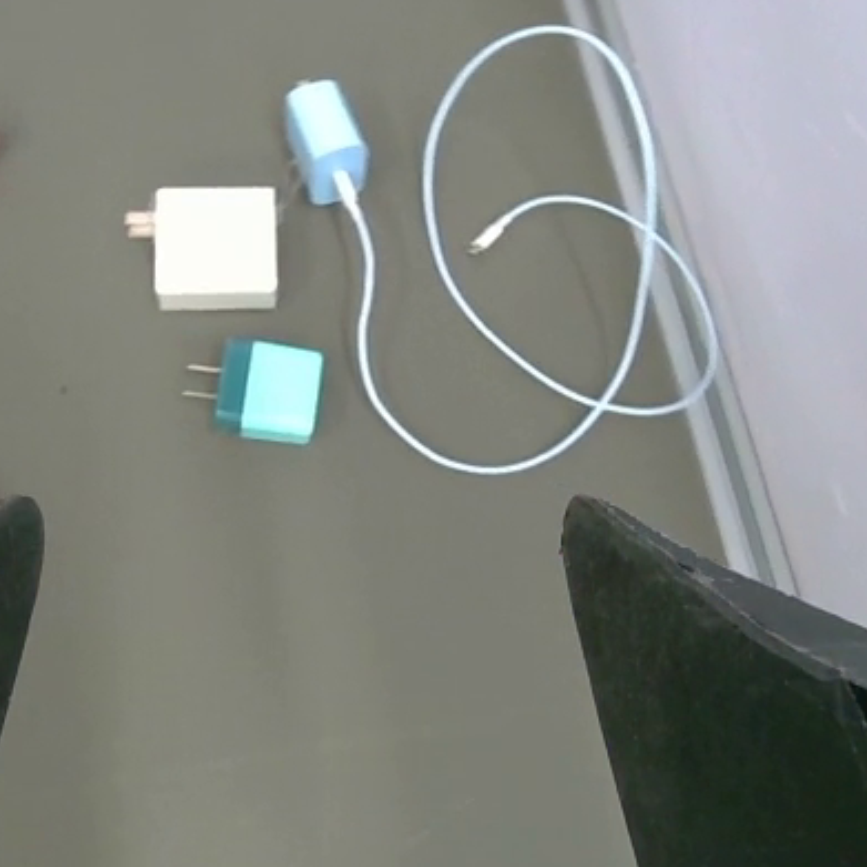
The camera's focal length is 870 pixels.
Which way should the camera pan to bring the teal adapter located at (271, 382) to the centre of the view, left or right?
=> left
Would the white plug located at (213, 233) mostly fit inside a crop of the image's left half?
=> yes
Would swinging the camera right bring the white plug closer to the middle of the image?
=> no
